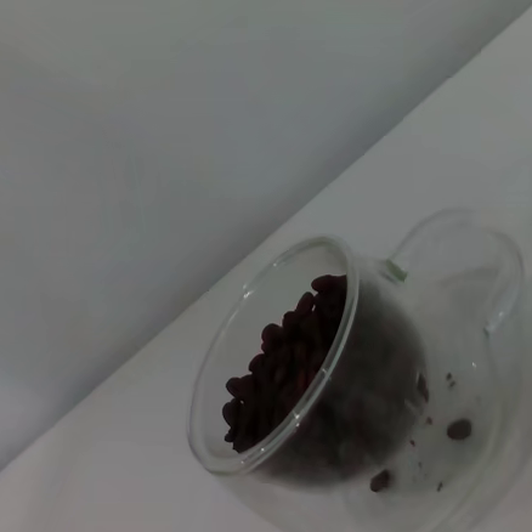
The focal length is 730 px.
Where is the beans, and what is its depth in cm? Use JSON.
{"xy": [278, 357], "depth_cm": 25.6}
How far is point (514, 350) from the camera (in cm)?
24.6
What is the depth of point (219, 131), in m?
0.448
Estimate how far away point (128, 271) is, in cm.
52.9
